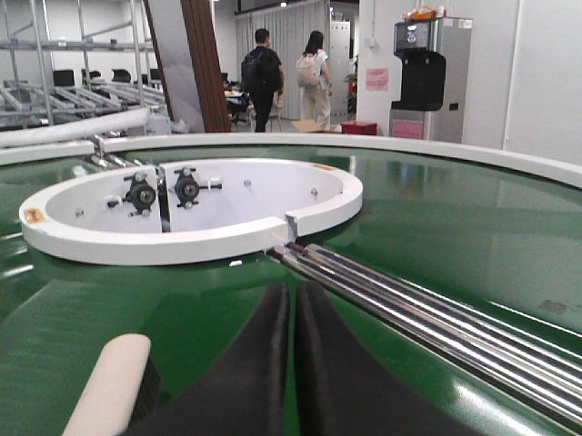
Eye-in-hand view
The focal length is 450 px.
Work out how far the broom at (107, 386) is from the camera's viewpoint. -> 31.4 cm
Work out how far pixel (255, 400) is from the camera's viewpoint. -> 7.1 cm
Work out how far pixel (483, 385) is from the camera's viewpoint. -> 38.6 cm
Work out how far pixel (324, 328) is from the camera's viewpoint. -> 9.7 cm
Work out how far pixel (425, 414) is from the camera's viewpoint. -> 6.9 cm
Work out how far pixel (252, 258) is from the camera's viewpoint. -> 64.6 cm
